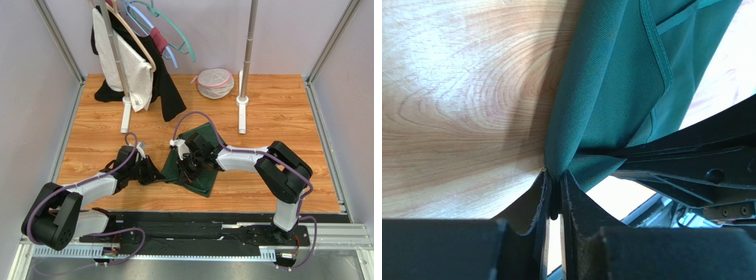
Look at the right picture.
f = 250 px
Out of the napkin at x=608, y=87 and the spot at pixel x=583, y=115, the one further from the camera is the napkin at x=608, y=87.
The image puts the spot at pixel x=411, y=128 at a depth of 10 cm.
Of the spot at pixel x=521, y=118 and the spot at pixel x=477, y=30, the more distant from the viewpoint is the spot at pixel x=521, y=118.
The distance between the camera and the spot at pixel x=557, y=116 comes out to 14 cm.
